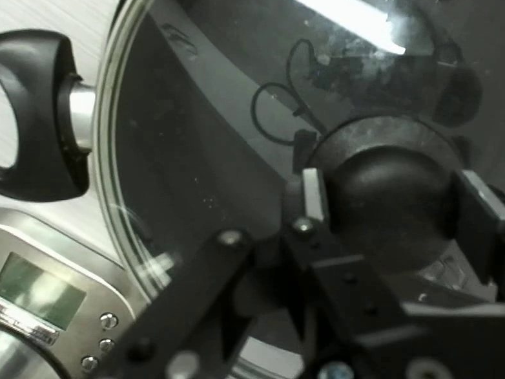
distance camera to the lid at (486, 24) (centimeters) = 18.6
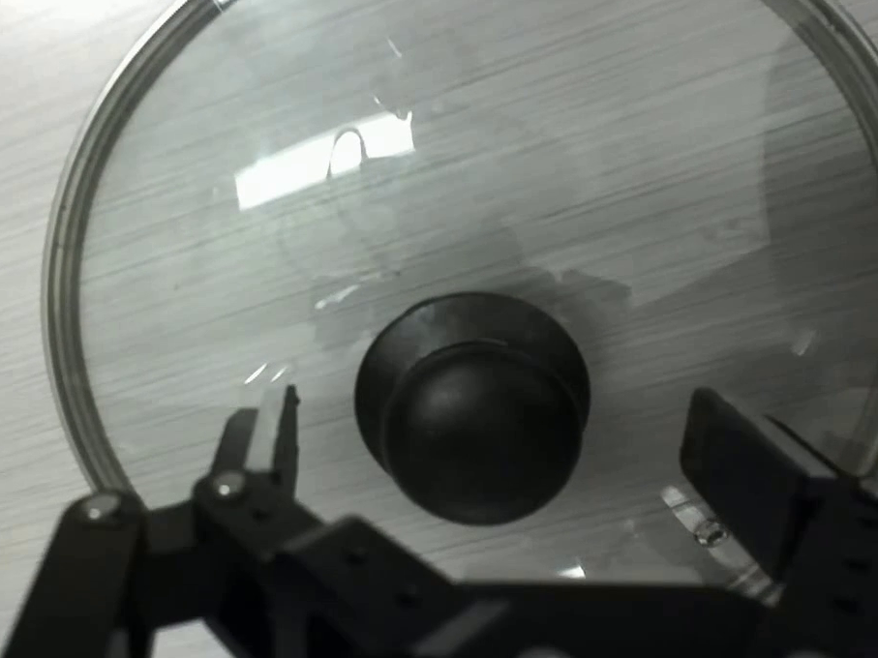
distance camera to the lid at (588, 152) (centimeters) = 19.0
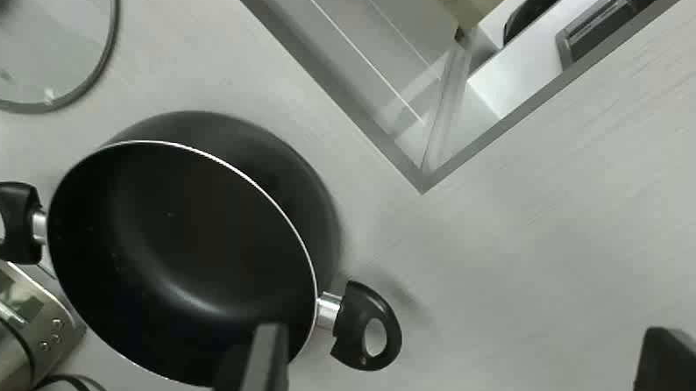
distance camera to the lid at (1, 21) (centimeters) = 56.5
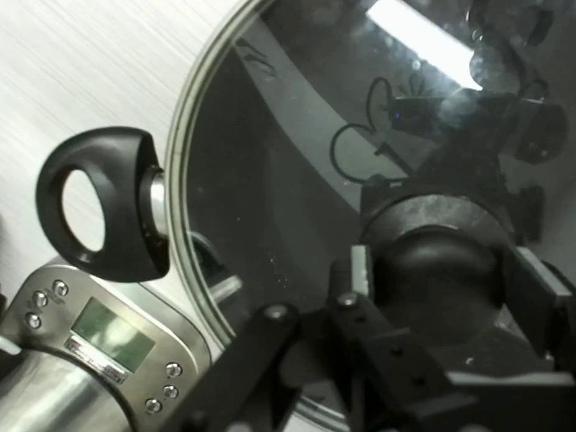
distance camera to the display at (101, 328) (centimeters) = 35.9
